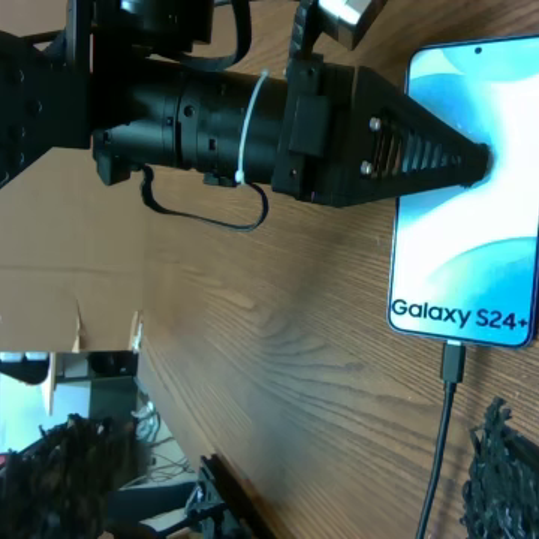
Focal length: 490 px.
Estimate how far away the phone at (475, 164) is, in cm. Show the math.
Real size ≈ 16.4 cm
Edge pixels: (460, 340), (486, 41)
Size in the image = √((486 − 460)² + (340 − 41)²) = 300 px
Depth = focal length × real size / size in the image = 490 × 16.4 / 300 = 26.8 cm
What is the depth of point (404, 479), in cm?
32.0
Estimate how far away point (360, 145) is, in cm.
23.2
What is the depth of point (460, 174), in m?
0.246
